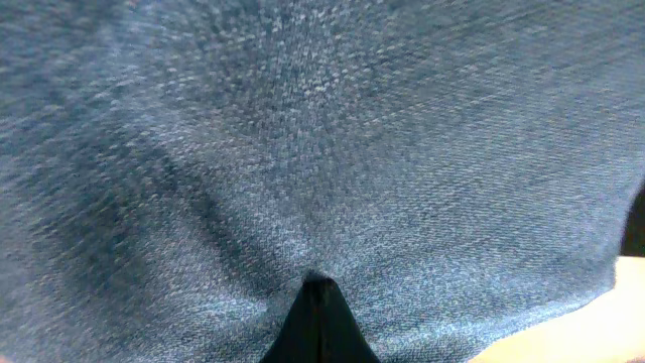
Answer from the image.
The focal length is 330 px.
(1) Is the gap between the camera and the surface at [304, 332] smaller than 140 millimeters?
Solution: yes
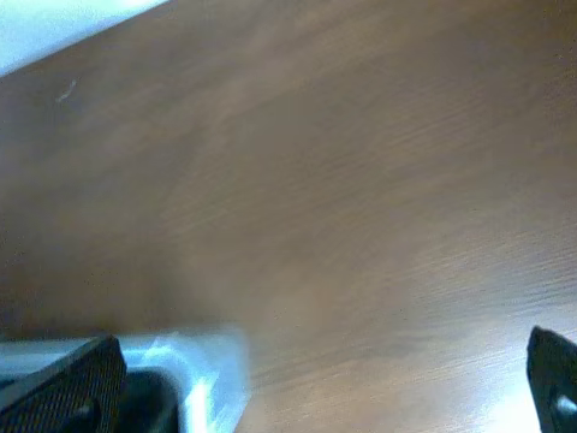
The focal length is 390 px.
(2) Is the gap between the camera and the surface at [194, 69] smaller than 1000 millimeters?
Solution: yes
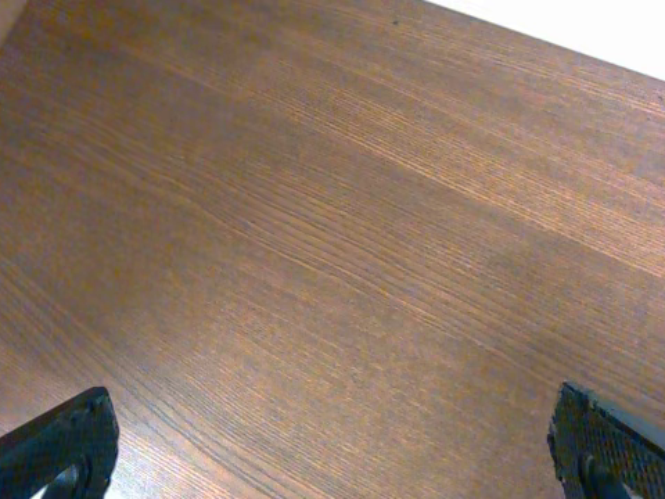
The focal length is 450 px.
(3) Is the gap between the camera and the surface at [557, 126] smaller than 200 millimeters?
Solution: no
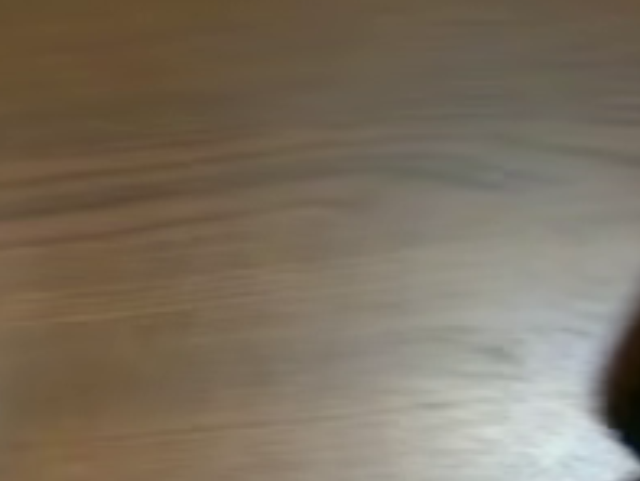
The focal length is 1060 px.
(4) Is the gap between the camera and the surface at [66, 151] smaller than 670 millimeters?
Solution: yes
